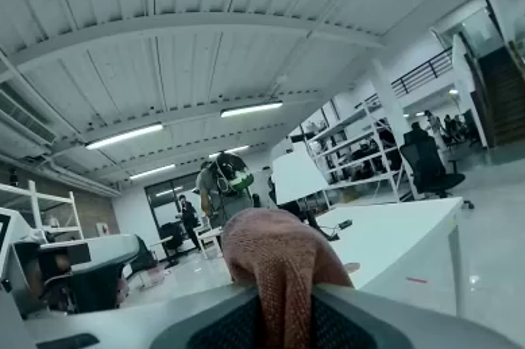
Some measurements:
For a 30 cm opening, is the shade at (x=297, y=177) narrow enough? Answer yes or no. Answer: yes
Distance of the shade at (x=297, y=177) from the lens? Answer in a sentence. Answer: The camera is separated from the shade at (x=297, y=177) by 74.8 cm.
